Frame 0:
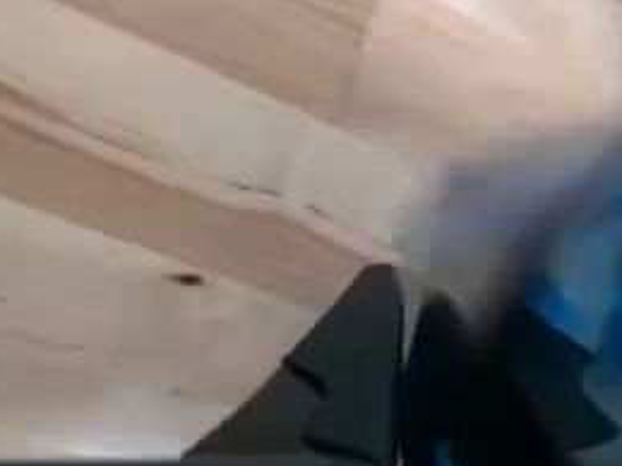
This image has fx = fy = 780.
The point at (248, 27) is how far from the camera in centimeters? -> 19.4 centimeters.
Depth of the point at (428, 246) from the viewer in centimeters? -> It's roughly 21.3 centimeters from the lens.
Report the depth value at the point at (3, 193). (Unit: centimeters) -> About 17.4 centimeters.
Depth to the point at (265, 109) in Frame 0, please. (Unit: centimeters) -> The camera is 19.5 centimeters from the point at (265, 109) in Frame 0.
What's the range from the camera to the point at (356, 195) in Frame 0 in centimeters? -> I'd say 20.4 centimeters.
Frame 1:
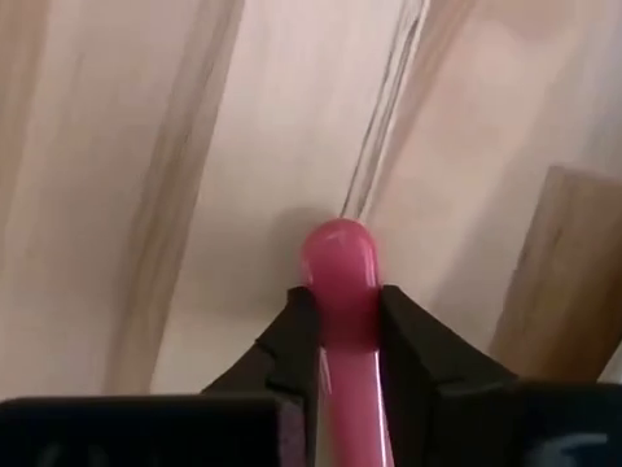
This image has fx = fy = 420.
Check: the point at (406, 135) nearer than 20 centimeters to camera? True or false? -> true
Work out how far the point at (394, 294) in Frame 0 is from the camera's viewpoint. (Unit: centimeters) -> Depth: 9.4 centimeters.
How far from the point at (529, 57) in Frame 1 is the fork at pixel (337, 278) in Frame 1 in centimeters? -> That's roughly 6.9 centimeters.
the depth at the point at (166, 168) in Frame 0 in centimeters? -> Estimated at 18.7 centimeters.
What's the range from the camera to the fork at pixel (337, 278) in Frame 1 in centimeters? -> It's roughly 9.7 centimeters from the lens.
